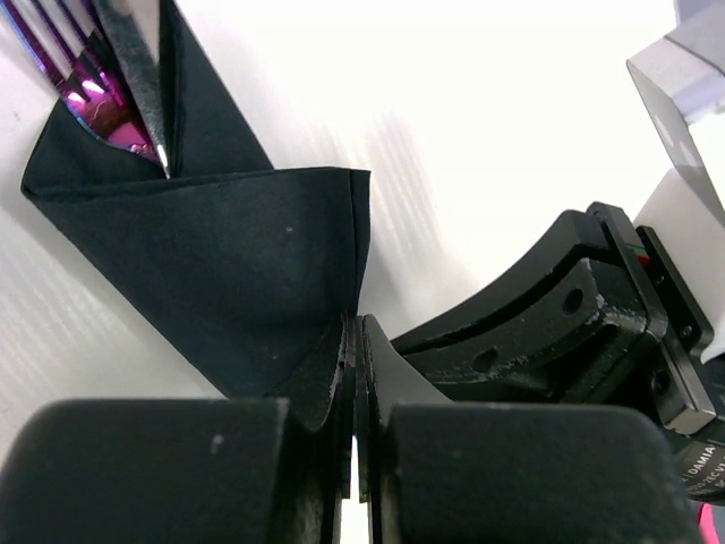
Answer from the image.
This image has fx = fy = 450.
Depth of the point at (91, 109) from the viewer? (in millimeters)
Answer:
about 148 millimetres
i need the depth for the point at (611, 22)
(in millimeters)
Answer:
about 343 millimetres
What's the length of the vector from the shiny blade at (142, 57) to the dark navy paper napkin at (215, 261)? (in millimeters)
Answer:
about 75 millimetres
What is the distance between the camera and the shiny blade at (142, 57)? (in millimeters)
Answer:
about 154 millimetres
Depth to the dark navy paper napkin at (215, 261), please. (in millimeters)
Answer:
about 165 millimetres
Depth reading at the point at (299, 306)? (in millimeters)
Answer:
about 179 millimetres
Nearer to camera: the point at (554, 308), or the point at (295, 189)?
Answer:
the point at (554, 308)
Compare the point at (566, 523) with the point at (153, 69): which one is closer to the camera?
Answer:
the point at (566, 523)
